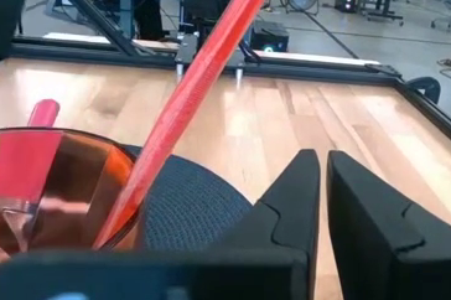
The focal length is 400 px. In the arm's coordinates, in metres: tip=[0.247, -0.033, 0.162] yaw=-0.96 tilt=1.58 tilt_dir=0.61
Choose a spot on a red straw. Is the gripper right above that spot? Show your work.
Red straw: pixel (236, 24)
Where the gripper would land: below the picture
Error right in the picture ≈ -0.027 m
Error up in the picture ≈ 0.000 m
Picture right, in the arm's axes = (cos(yaw), sin(yaw)) = (cos(-0.96), sin(-0.96)) = (0.574, -0.819)
Picture up, in the arm's axes = (-sin(yaw), cos(yaw)) = (0.819, 0.574)
Move = error right · picture right + error up · picture up = -0.027 · (0.574, -0.819) + 0.000 · (0.819, 0.574) = (-0.015, 0.022) m
Target = tip + move = (0.247, -0.033) + (-0.015, 0.022) = (0.232, -0.011) m
Distance to move = √((-0.015)² + 0.022²) = 0.027 m
Lined up (within 0.02 m)? 0.027 ≥ 0.02, so no
